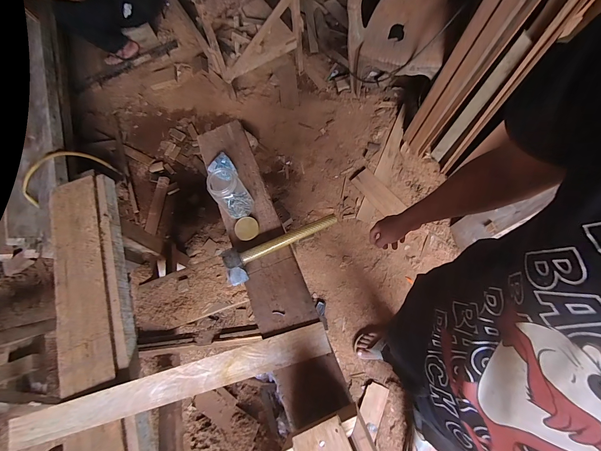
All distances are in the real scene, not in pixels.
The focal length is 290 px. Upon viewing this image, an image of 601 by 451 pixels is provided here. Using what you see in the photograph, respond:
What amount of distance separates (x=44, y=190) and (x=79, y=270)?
2.328 ft

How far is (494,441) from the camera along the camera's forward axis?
296 millimetres

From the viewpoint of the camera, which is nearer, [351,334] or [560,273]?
[560,273]

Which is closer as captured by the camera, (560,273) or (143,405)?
(560,273)

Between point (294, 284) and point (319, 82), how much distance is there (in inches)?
59.10

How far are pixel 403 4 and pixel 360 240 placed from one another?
1.14 m

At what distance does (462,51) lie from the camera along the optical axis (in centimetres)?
117.1

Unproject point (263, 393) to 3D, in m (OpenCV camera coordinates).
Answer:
(-0.167, 0.752, 1.291)

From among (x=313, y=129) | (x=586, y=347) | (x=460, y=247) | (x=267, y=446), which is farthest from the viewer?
(x=313, y=129)

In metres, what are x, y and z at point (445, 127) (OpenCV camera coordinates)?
(0.727, -0.489, 1.442)

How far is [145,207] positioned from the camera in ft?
5.06

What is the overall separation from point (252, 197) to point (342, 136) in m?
1.04

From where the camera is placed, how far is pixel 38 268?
145.0 centimetres

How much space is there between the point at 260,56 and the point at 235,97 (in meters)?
0.27

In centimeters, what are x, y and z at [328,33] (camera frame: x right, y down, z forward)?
(17.6, -122.6, 183.9)

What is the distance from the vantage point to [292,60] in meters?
1.75

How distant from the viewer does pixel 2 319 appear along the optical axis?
54.83 inches

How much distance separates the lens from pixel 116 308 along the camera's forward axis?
2.415 ft

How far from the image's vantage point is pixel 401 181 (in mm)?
1522

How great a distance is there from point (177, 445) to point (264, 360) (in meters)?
0.42

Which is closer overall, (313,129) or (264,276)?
(264,276)

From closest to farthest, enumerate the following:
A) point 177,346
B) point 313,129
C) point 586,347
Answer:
point 586,347, point 177,346, point 313,129

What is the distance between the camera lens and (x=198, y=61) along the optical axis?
1.69 m
